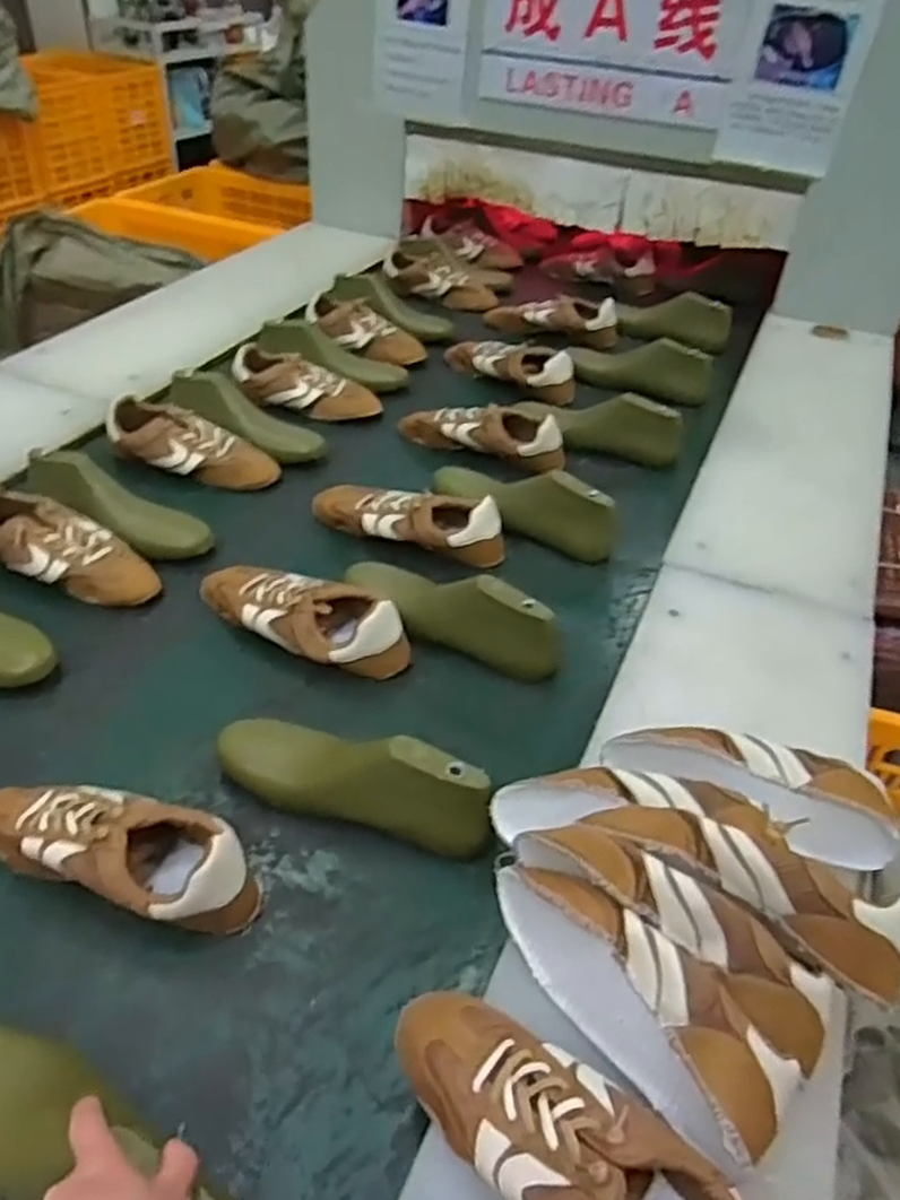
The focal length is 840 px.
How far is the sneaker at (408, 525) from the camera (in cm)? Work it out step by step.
Edge pixels: (313, 515), (502, 532)
Real span across the view ≈ 24.5 cm
Apparent span = √((502 − 313)² + (532 − 515)²) = 190 px
Distance from the camera = focal length × real span / apparent span = 840 × 24.5 / 190 = 108.3 cm
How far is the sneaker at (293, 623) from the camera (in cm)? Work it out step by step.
Edge pixels: (200, 585), (410, 646)
Real span across the view ≈ 24.5 cm
Apparent span = √((410 − 200)² + (646 − 585)²) = 219 px
Distance from the camera = focal length × real span / apparent span = 840 × 24.5 / 219 = 94.0 cm
